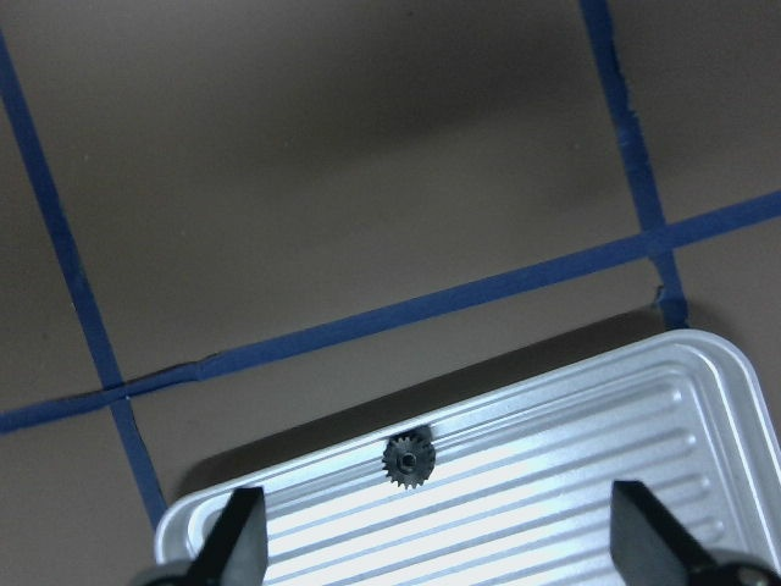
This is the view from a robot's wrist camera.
To be in line with the small black toothed bearing gear, the fingertips should slide 0.6 centimeters left.
